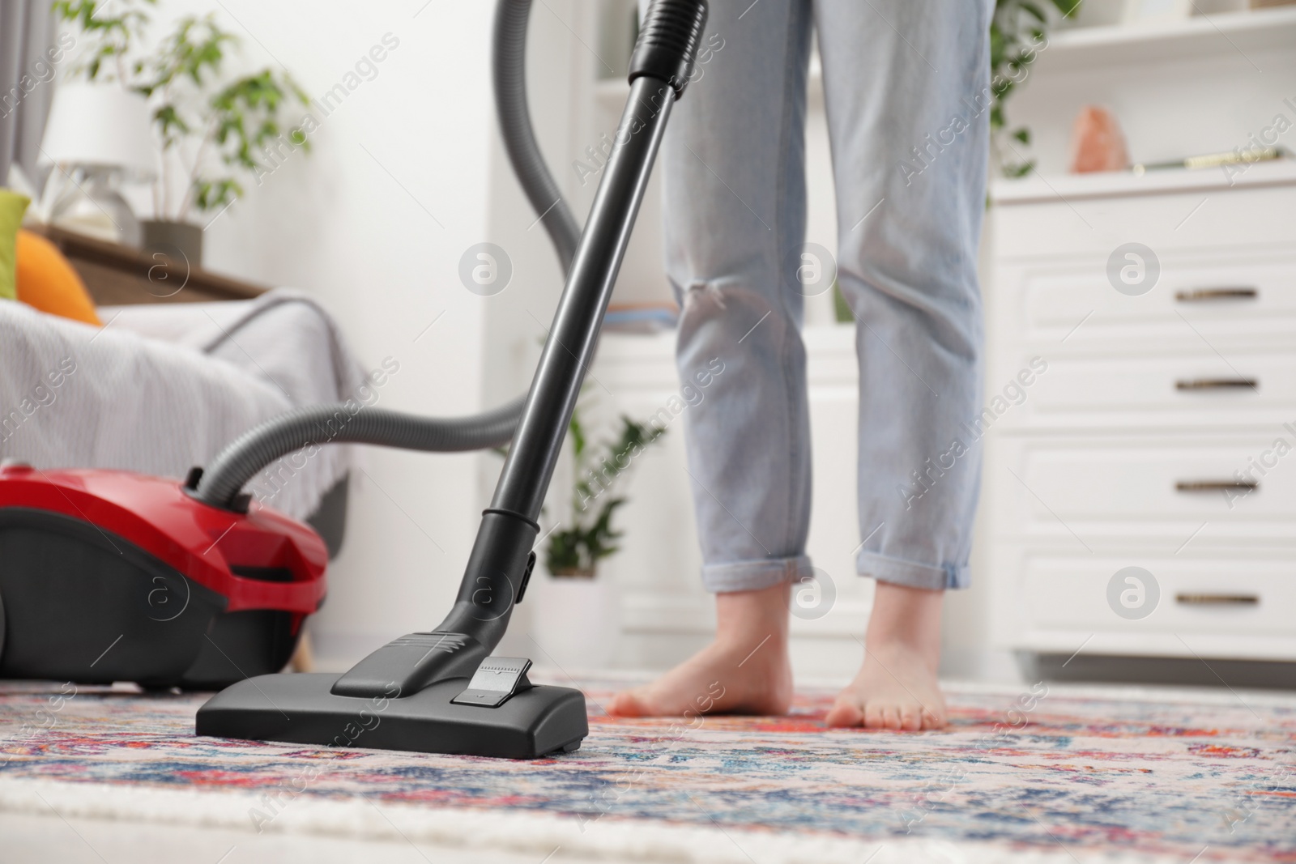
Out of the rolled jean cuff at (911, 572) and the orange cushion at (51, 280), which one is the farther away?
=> The orange cushion is deeper.
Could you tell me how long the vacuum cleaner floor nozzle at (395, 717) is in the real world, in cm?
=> It's about 27 cm long.
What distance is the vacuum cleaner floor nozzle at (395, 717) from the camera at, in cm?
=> I'd estimate 119 cm.
